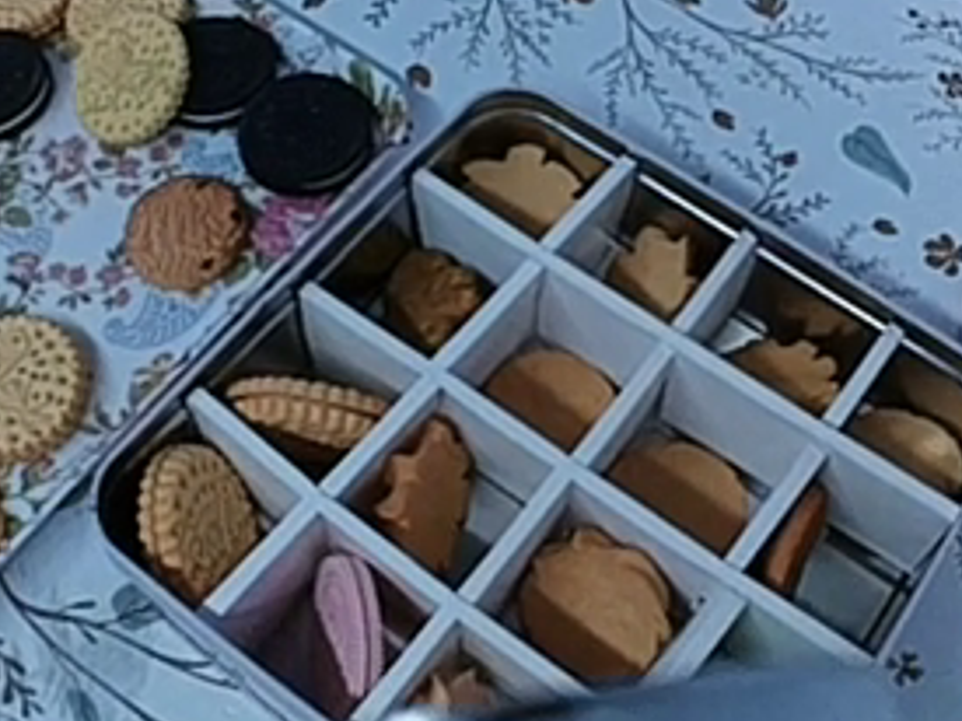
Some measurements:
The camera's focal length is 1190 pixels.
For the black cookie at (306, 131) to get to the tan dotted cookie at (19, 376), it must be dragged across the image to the left.
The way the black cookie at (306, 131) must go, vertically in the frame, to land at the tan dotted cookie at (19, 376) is down.
